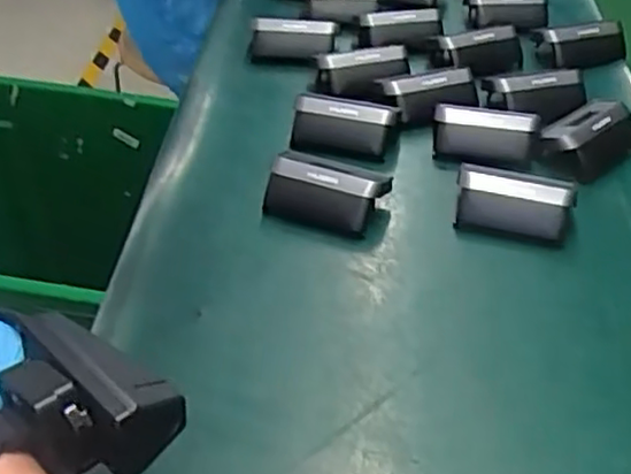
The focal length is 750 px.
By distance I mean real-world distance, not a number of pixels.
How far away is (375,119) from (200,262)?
6.26 inches

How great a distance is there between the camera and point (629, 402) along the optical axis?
36.8cm

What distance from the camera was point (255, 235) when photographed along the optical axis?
46.4 cm

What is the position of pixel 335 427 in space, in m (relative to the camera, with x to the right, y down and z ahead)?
(0.009, 0.089, 0.356)

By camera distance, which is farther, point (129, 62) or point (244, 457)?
point (129, 62)

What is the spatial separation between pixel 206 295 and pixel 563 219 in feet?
0.71

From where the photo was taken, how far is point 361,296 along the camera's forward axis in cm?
42.4

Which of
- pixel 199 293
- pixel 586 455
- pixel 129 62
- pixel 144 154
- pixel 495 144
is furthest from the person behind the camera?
pixel 129 62

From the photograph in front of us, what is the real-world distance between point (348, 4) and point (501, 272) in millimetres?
327

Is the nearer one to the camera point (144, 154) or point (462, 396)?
point (462, 396)

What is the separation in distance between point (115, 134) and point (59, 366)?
64.8 centimetres

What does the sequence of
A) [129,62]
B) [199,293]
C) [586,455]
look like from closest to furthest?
[586,455] < [199,293] < [129,62]

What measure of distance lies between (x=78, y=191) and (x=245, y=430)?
674 millimetres

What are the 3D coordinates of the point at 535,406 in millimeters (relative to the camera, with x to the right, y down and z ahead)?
(108, 84, 367)

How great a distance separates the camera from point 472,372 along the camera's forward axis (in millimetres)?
382

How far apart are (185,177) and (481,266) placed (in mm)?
201

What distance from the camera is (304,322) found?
41.0 cm

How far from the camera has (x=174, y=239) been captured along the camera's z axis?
0.46m

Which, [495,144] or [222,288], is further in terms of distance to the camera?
[495,144]

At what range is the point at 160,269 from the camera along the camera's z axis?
44.1 cm

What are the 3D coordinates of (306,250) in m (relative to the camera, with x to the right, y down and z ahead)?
(-0.005, 0.008, 0.456)

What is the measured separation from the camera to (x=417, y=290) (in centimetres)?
42.6

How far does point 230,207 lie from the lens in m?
0.48
